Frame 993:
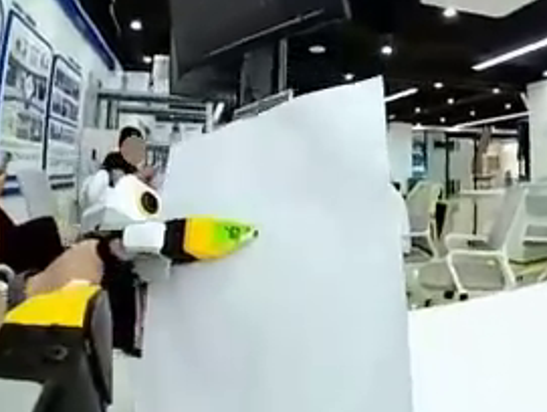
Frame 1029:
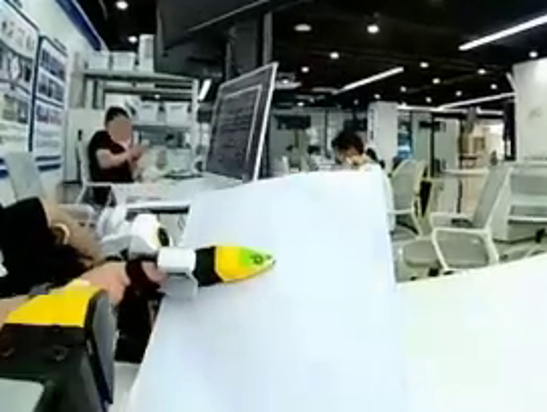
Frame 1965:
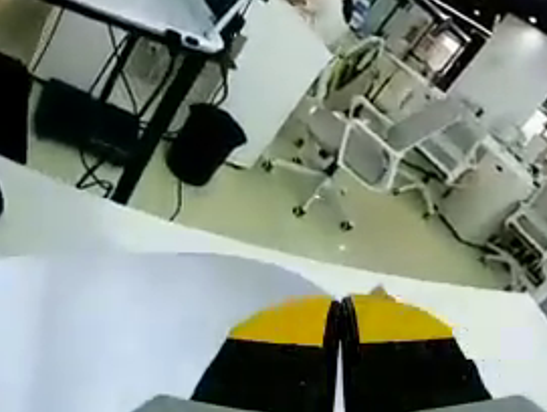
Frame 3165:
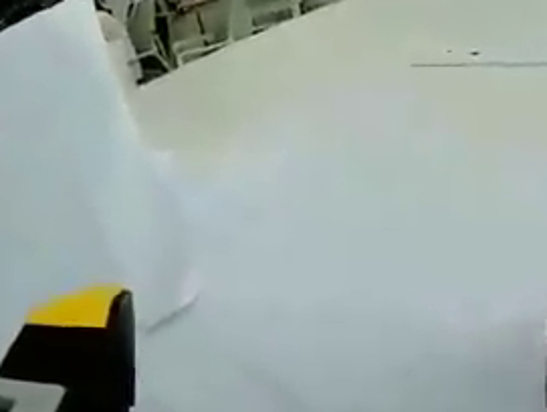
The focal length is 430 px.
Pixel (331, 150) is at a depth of 29 cm.
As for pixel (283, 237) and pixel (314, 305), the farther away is pixel (283, 237).
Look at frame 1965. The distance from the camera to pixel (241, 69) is 183 cm.
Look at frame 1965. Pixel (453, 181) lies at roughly 316 cm from the camera.
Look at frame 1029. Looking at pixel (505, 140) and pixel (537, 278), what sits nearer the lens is pixel (537, 278).
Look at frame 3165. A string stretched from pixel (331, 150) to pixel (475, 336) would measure 18 cm.
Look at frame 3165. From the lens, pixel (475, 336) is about 13 cm away.
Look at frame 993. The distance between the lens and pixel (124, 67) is 494 cm.
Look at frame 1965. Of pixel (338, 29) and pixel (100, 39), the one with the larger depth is pixel (338, 29).
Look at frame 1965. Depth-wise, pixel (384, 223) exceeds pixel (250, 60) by 107 cm.
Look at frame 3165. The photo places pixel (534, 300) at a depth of 14 cm.
